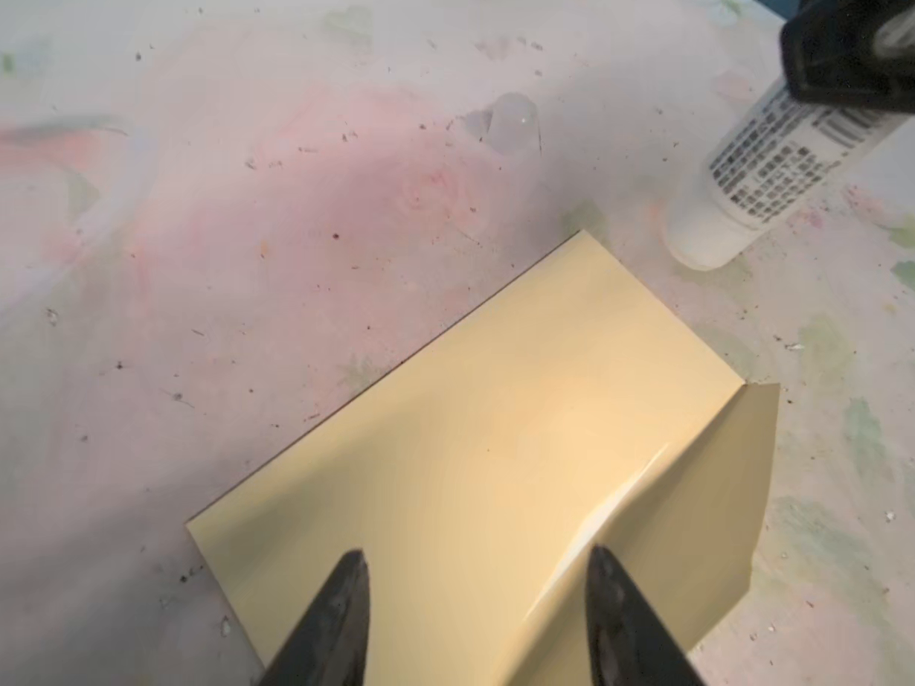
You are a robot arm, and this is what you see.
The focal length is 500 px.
Question: From the camera's view, which side of the white glue stick near x=750, y=181 faces away from the small translucent cap near x=507, y=121, right or left, so a sideways reach there won't hit the small translucent cap near x=507, y=121?
Answer: right

Question: To tow the white glue stick near x=750, y=181 further from the centre of the photo, which side of it should the rope be tied to, left or right?
Answer: right

Question: Relative to the white glue stick near x=750, y=181, does the small translucent cap near x=507, y=121 belong to the foreground or the background of the shot?
Answer: the background

Question: With only the camera's flash as light, would the small translucent cap near x=507, y=121 receive less flash light than the white glue stick near x=750, y=181?
Answer: yes

